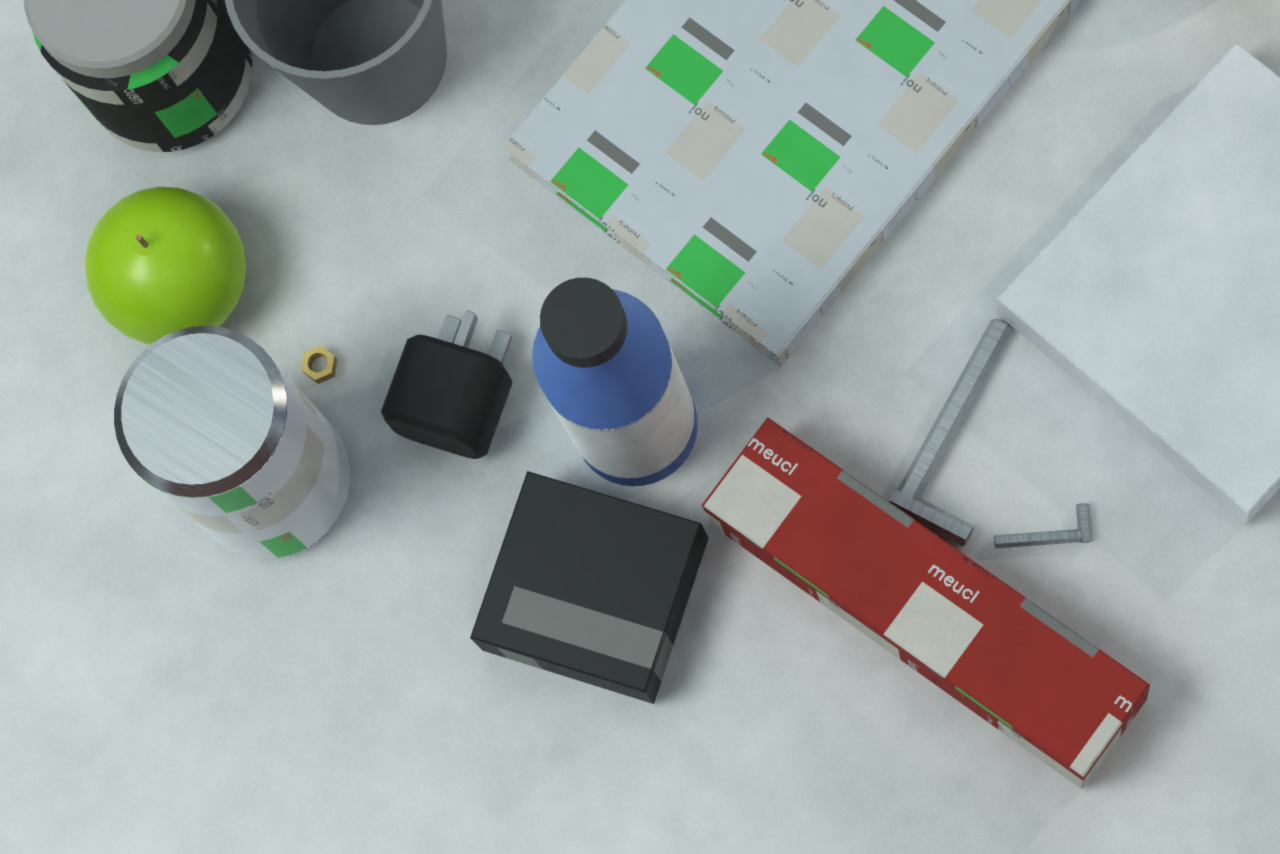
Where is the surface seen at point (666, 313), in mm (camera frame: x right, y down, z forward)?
(11, -46, 1286)

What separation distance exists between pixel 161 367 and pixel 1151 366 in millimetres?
382

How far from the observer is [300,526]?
1.25 metres

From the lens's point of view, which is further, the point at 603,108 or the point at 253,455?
the point at 603,108

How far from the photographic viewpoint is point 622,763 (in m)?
1.24

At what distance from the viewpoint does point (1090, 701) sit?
1.19m

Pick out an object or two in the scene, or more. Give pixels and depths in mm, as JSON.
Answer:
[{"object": "nut", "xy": [314, 355], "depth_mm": 1295}, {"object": "hex key", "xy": [944, 437], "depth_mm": 1251}]

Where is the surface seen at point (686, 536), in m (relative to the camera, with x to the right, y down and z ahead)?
(0.018, 0.043, 1.231)

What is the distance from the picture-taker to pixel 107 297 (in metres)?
1.26

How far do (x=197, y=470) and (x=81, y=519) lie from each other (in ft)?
0.48

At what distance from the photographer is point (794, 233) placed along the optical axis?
1269mm

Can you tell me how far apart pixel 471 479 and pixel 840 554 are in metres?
0.16

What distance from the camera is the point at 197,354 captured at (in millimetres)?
1176

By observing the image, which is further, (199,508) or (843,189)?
(843,189)

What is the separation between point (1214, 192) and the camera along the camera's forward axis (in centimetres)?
124.5

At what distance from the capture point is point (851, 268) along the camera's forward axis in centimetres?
126.5

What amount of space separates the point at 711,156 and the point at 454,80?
0.12 m
